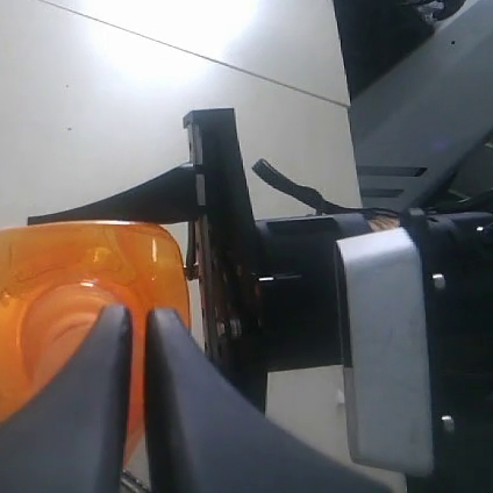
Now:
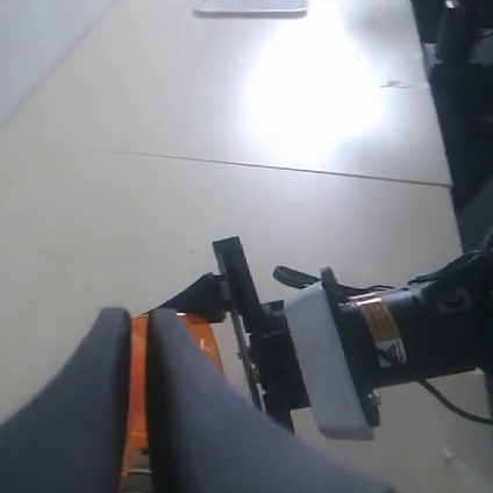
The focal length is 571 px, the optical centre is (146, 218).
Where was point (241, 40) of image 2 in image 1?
out of view
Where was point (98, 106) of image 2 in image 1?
out of view
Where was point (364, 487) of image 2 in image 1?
on the gripper
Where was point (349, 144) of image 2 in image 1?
[249, 38]
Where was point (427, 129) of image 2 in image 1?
[325, 41]
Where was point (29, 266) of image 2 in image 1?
out of view
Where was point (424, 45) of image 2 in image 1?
out of view
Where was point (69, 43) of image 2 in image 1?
out of view
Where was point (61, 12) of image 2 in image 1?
out of view
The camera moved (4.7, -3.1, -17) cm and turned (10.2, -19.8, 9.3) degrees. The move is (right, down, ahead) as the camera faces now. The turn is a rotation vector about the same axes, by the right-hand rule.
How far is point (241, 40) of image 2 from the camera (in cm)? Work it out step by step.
Match in image 1: out of view, so can't triangulate
Depth by eye ≈ 116.8 cm
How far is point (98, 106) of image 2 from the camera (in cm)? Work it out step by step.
Match in image 1: out of view, so can't triangulate
Depth by eye ≈ 101.0 cm
